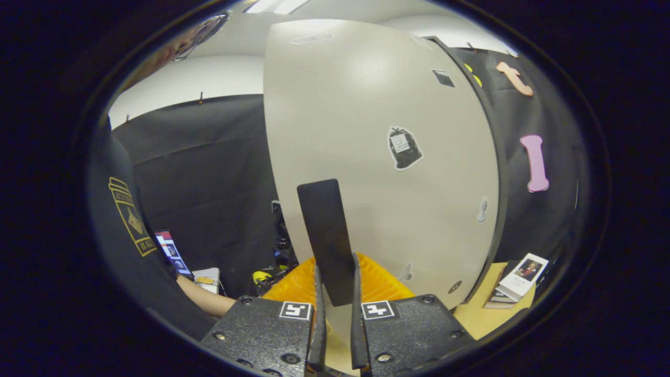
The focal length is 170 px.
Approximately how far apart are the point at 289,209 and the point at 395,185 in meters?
0.09

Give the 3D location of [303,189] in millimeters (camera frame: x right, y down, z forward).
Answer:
(-23, -2, 115)

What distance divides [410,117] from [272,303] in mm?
187

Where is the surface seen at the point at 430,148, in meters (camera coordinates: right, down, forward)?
(0.086, -0.045, 0.132)

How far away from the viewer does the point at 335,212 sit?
4.64 inches

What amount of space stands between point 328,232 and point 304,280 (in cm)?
4.3

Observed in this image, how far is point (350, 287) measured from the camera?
12.0 centimetres

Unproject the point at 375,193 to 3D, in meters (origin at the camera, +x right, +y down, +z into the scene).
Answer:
(0.032, 0.001, 0.137)

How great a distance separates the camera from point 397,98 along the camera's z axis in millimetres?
129

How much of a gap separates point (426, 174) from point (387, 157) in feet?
0.13

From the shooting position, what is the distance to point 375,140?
0.13 m

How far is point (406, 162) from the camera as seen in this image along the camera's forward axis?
13.6cm

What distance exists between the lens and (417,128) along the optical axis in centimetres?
13.1

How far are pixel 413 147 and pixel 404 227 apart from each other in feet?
0.27

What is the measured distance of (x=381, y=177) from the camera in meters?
0.14

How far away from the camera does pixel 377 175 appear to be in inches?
5.37

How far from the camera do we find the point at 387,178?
0.14 meters

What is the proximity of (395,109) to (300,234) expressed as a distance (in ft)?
0.50
